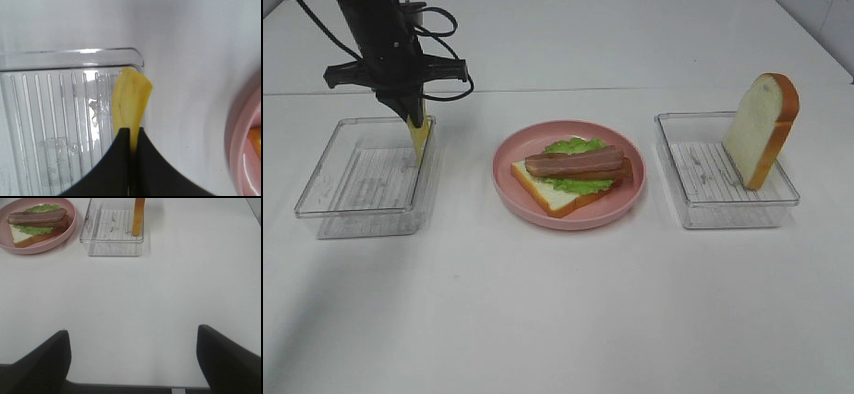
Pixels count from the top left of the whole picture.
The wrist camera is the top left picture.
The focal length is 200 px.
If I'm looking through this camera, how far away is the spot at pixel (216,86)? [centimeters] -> Approximately 20.0 cm.
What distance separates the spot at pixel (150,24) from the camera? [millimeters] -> 184 mm.
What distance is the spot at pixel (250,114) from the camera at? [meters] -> Approximately 0.178 m.
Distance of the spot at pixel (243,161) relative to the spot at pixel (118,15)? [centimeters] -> I get 19.3 cm.
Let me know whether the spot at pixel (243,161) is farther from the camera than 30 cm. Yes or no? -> No
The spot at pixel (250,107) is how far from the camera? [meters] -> Around 0.183 m.
